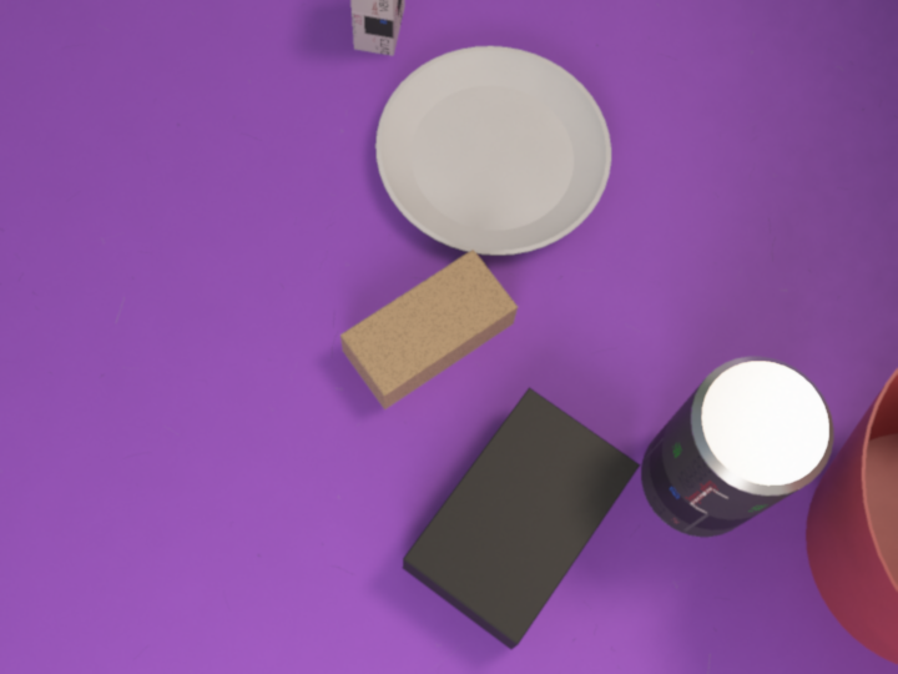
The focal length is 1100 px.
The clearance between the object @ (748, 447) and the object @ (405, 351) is 10.4 centimeters.
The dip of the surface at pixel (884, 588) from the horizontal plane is 81°.
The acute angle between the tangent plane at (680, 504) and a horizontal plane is 90°.
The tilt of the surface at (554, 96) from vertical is 61°.
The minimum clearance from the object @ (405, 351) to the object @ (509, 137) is 0.5 centimeters.
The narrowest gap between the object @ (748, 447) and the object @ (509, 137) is 12.6 centimeters.
